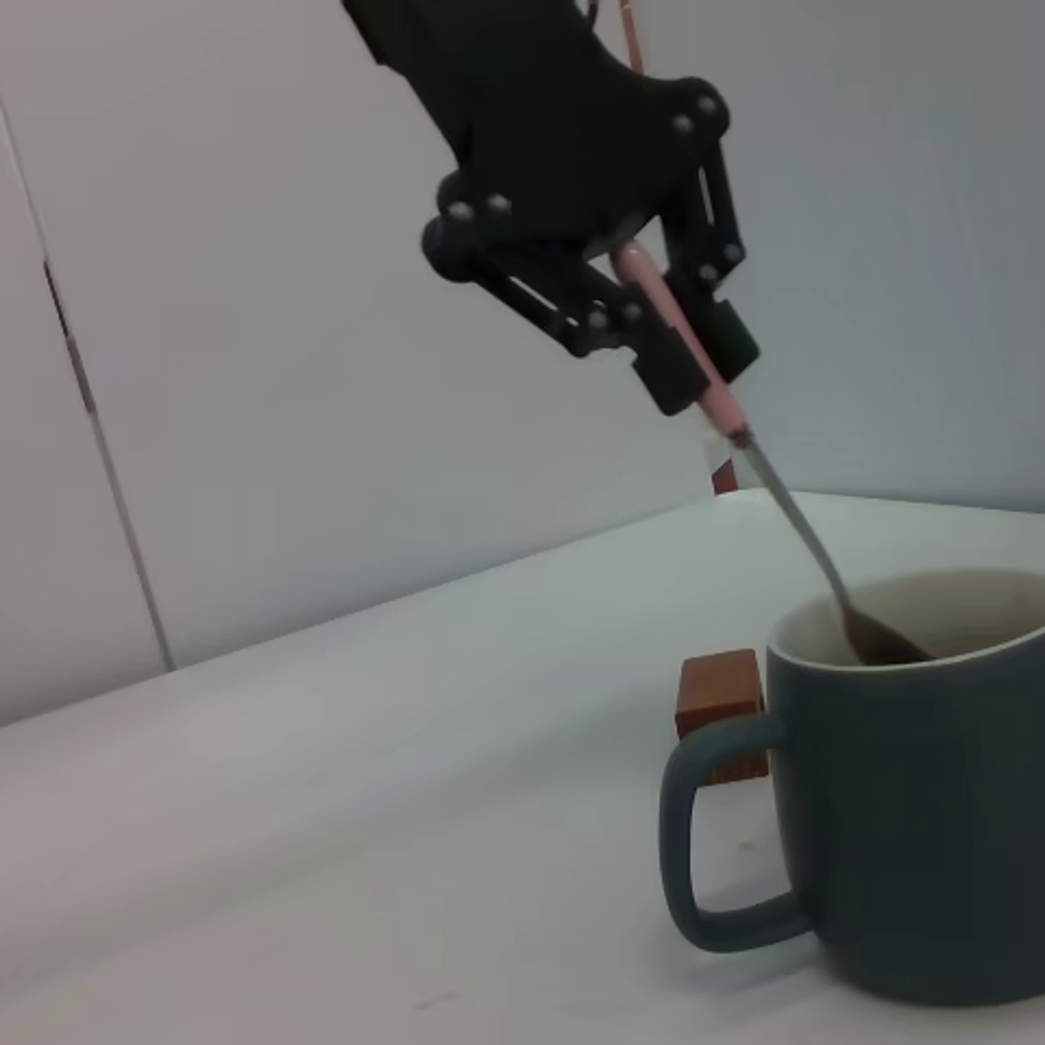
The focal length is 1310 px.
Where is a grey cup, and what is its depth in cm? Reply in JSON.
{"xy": [963, 810], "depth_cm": 30.3}
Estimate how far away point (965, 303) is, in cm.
76.3
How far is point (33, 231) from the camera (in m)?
0.773
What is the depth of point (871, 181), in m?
0.797
